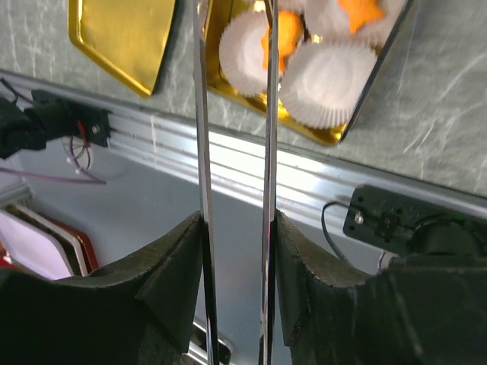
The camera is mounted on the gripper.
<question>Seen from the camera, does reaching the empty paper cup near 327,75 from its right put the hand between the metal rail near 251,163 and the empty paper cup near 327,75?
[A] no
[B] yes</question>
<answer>[A]</answer>
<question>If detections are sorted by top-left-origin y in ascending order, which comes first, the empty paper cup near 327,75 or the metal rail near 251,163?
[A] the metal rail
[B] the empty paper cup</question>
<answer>[B]</answer>
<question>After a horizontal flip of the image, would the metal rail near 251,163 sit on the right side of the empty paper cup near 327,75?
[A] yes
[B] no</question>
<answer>[A]</answer>
